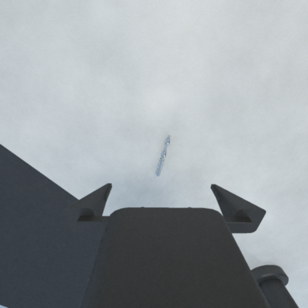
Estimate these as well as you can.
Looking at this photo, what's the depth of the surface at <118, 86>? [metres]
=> 0.176 m.
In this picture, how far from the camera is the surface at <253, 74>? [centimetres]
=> 16.9 cm.
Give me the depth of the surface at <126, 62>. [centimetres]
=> 16.5 cm.
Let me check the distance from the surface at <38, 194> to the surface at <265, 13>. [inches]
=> 75.4 in.
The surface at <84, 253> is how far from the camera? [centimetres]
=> 186.2 cm.
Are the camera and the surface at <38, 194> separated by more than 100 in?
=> No.
